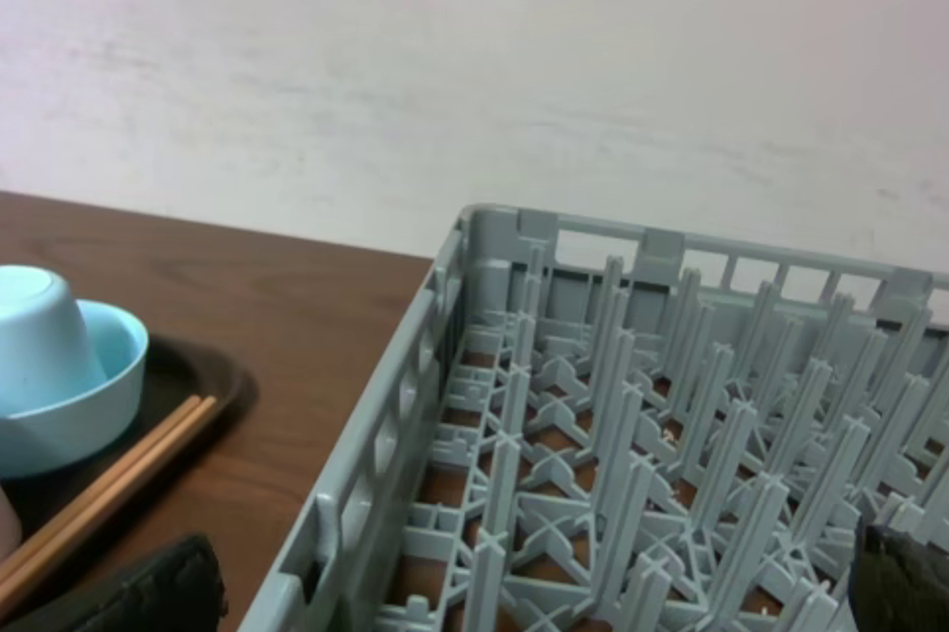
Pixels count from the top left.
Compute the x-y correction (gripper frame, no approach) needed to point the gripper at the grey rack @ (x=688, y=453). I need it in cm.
9.6 cm right / 13.9 cm down
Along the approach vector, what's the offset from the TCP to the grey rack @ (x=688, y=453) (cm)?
24.5 cm
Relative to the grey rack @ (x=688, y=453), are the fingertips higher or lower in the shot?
lower
